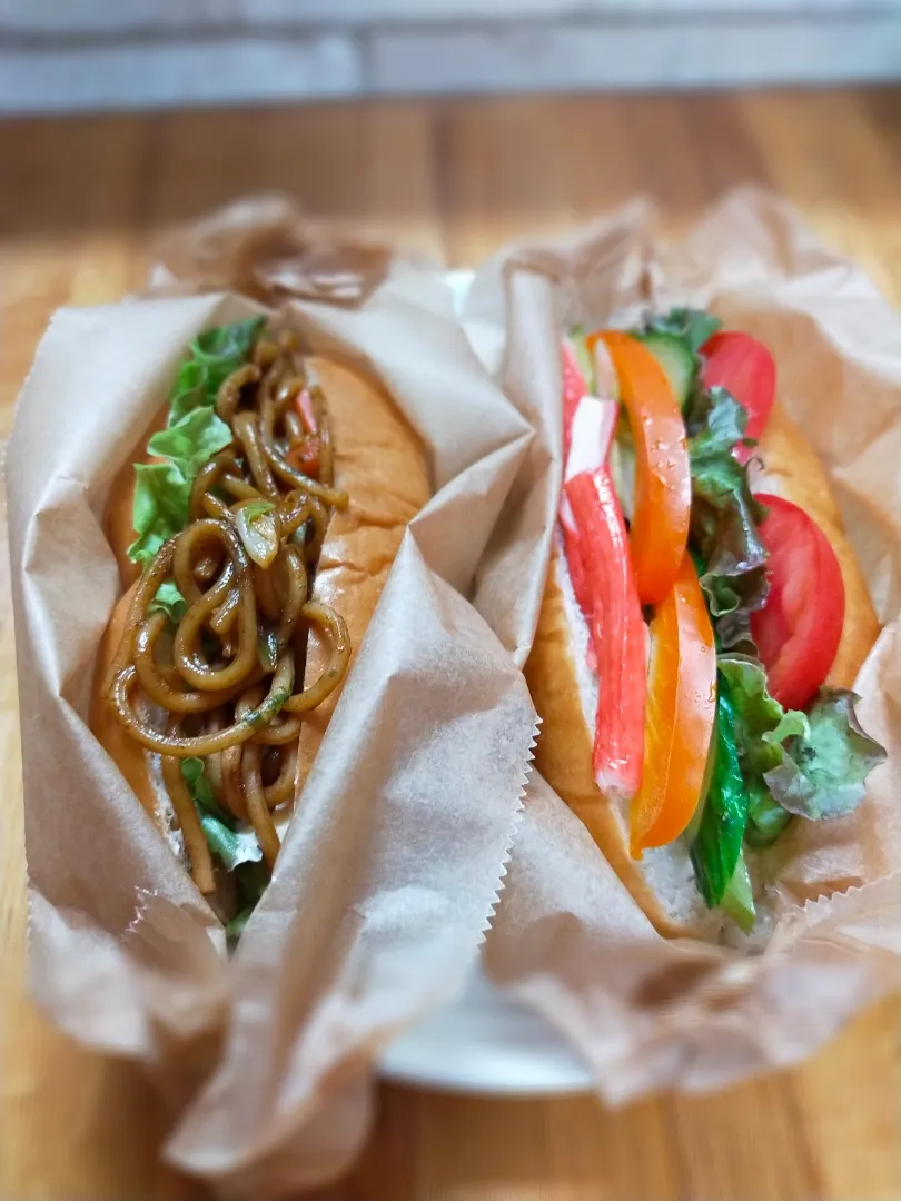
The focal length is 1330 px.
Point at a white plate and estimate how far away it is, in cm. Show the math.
Position in the image: (486, 1051)
Opposite edges: (390, 1046), (583, 1063)
Apparent span = √((583 - 390)² + (1063 - 1046)²) = 194 px
Real span ≈ 4.2 cm
Distance = focal length · real span / apparent span = 1330 · 4.2 / 194 = 28.8 cm
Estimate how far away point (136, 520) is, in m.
0.351
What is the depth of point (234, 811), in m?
0.331
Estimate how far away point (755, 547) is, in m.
0.354
